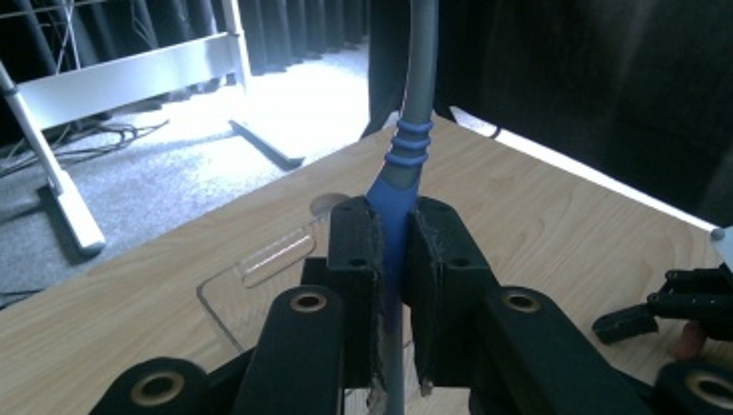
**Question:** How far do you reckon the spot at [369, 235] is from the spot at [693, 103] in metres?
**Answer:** Around 1.34 m.

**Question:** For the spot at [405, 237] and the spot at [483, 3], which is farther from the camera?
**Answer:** The spot at [483, 3].

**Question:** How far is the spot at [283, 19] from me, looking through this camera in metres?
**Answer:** Around 2.20 m.

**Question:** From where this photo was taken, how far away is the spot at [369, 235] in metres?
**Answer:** Around 0.09 m.

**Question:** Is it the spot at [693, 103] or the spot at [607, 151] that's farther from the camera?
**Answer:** The spot at [607, 151].

